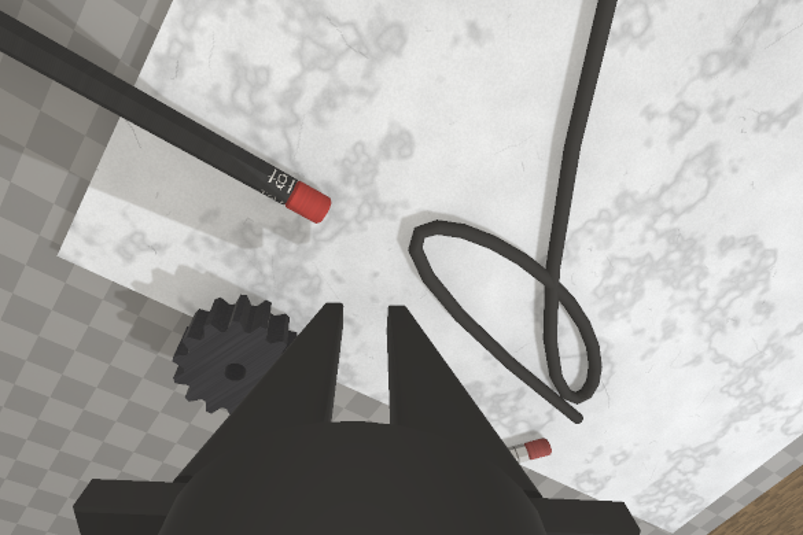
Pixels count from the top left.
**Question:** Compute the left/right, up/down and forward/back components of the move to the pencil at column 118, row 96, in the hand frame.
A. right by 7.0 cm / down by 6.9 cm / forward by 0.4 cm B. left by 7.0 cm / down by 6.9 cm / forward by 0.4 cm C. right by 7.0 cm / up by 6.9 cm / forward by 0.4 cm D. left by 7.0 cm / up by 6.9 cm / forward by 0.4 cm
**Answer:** D.

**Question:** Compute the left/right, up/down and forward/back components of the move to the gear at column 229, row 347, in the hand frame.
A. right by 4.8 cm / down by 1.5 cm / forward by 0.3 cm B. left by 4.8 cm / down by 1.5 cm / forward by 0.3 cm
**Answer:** B.

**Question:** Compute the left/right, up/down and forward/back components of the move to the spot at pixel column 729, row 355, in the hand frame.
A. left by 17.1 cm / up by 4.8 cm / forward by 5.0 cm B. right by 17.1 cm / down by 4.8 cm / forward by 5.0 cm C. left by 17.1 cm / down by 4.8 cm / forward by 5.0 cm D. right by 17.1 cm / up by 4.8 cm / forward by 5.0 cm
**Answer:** B.

